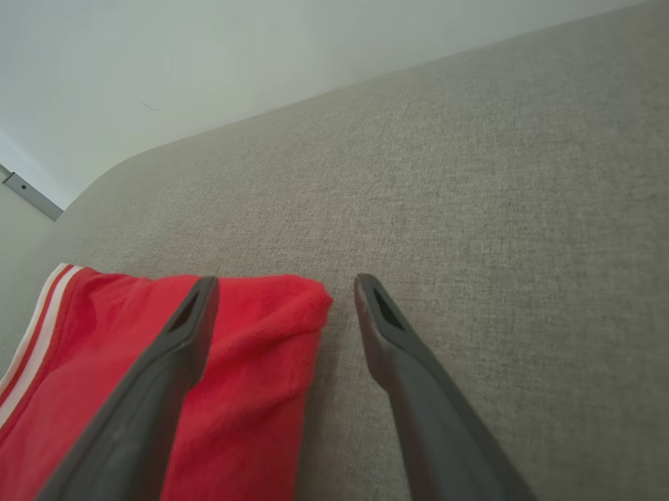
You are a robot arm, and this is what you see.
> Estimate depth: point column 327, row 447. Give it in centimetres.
10.7
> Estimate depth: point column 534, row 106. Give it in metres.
0.163
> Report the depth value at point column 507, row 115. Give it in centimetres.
16.6
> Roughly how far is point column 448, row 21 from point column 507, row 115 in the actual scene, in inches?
9.2
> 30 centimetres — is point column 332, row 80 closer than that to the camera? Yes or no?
No
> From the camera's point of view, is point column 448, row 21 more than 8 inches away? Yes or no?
Yes
